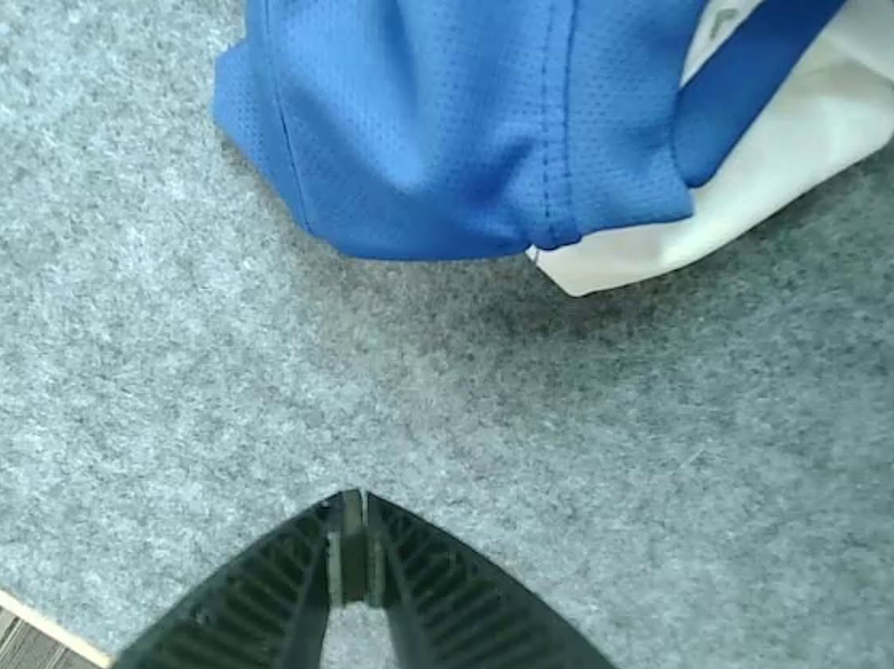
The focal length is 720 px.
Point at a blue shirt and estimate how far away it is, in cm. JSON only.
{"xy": [472, 113], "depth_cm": 11.8}
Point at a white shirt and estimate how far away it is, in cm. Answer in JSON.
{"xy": [795, 145], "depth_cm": 14.1}
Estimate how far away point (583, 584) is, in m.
0.197
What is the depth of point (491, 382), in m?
0.182
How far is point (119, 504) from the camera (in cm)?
19.9
